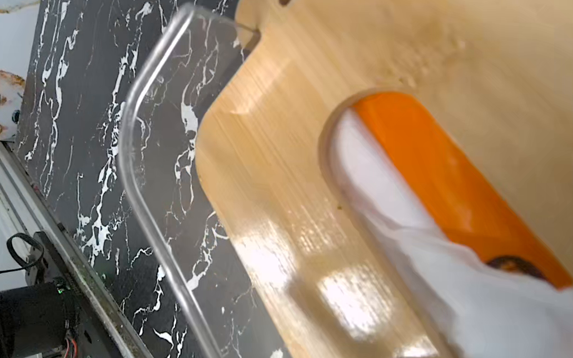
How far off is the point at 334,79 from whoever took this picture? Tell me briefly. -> Roughly 4.7 inches.
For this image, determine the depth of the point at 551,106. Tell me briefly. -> That's 3.7 inches.
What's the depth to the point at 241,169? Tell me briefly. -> 5.4 inches, roughly.
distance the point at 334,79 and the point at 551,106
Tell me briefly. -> It's about 2.0 inches.
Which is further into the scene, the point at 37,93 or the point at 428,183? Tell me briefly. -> The farther one is the point at 37,93.
